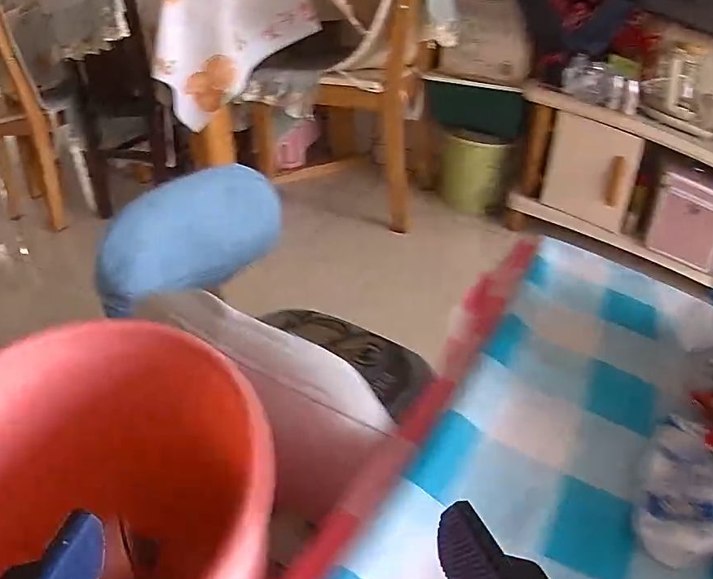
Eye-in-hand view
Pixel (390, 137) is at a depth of 1.28 metres.
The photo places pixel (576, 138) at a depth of 1.23 metres.
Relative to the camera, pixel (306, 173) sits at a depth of 1.73 metres.
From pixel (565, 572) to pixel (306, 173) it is 1.65 metres.
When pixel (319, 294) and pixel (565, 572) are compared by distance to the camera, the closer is pixel (565, 572).
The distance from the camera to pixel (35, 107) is 1.25 metres.
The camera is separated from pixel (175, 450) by 0.27 metres.
